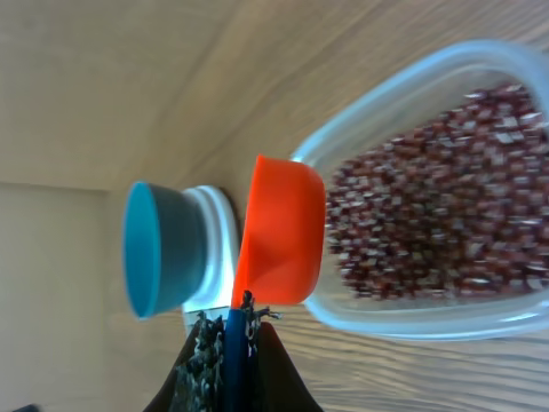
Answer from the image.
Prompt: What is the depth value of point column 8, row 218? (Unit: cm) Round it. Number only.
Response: 99

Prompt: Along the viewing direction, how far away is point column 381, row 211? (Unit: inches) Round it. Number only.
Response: 9

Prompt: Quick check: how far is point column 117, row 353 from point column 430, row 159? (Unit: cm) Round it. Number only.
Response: 99

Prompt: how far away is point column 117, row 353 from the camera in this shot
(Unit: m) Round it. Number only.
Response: 0.95

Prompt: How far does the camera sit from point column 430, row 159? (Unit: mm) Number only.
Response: 203

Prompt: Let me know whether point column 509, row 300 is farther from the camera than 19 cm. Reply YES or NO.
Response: NO

